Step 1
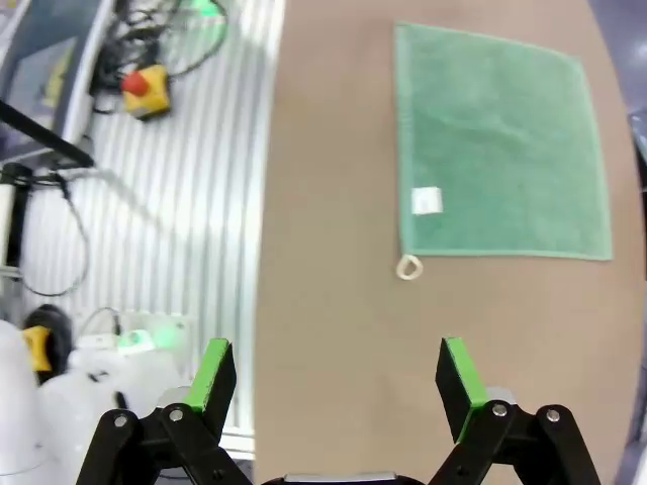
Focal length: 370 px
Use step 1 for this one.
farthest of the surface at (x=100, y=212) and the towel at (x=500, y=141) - the surface at (x=100, y=212)
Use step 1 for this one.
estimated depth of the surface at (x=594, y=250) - 427 mm
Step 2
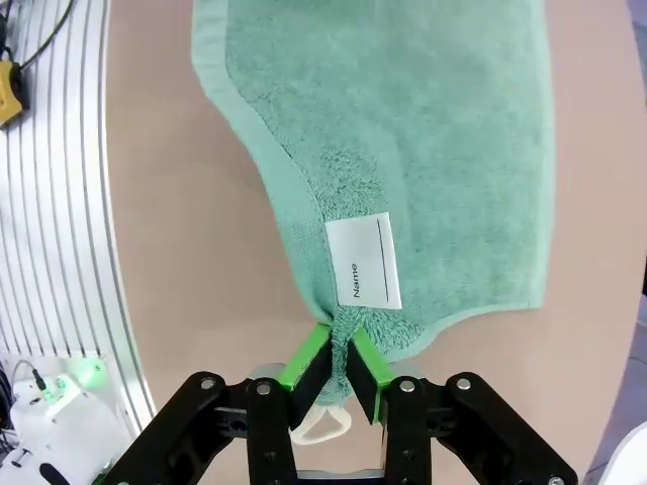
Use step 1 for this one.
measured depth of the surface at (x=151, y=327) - 546 mm
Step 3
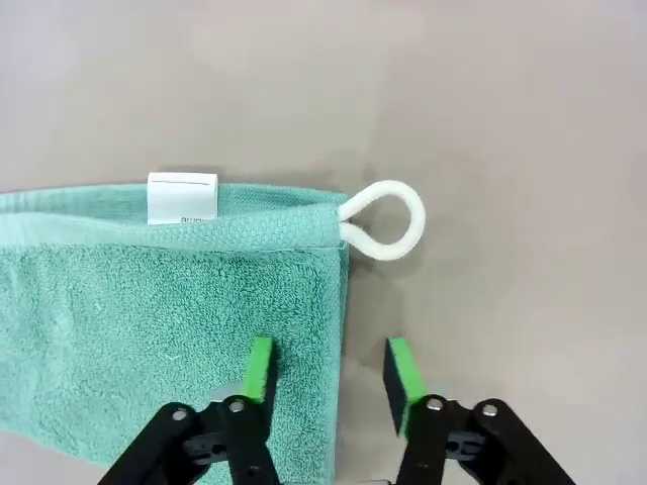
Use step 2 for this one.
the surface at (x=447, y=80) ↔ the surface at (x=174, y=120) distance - 231 mm
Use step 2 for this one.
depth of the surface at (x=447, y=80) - 277 mm
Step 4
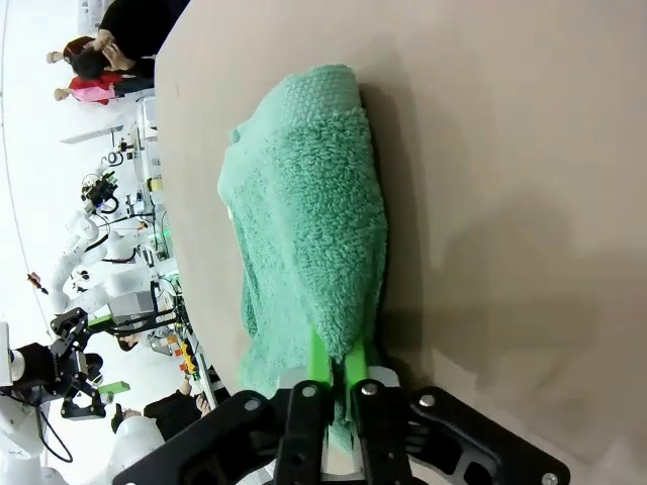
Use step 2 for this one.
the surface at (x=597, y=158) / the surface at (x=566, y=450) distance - 404 mm
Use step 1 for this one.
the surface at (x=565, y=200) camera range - 435 mm
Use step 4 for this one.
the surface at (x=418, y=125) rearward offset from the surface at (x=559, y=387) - 30 mm
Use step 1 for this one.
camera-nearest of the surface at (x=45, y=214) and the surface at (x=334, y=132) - the surface at (x=334, y=132)
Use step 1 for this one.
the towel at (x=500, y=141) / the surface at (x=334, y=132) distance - 227 mm
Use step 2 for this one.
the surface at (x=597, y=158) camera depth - 307 mm
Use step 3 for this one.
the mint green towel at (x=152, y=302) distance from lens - 149 mm
